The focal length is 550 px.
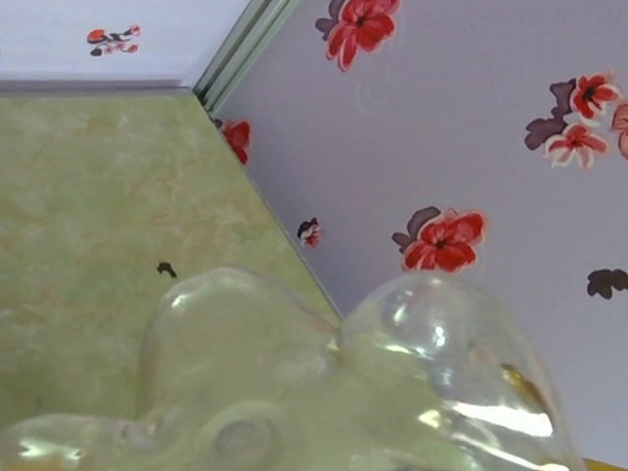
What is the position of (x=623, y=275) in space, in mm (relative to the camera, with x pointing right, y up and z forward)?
(312, -41, 555)

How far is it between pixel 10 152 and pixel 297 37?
0.371 metres

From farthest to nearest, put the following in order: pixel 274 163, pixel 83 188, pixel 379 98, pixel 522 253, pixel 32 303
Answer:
pixel 274 163 → pixel 379 98 → pixel 522 253 → pixel 83 188 → pixel 32 303

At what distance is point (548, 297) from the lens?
600 mm

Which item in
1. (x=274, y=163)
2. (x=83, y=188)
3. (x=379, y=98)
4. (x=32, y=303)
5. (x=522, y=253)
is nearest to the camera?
(x=32, y=303)

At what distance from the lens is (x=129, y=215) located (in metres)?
0.563

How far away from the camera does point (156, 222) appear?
579 mm

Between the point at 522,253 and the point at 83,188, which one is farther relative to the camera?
the point at 522,253

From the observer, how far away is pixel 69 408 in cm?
41.7

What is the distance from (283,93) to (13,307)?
44.3 centimetres

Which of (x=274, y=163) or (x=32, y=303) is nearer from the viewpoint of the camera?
(x=32, y=303)

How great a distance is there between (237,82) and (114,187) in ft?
0.919

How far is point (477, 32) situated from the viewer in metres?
0.590

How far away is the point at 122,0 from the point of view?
572mm

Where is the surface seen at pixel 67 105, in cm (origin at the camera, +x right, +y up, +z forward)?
(-26.3, 13.8, 59.3)

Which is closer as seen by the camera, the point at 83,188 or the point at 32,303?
the point at 32,303

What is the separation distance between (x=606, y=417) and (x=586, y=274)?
162mm

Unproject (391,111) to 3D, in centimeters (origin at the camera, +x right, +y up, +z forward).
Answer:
(9.1, 14.5, 66.1)

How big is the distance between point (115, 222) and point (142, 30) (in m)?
0.229

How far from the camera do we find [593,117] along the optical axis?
1.784 feet

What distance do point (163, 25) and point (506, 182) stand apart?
1.387 ft

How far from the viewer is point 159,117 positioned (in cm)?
67.6

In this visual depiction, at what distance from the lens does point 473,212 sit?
0.630 meters
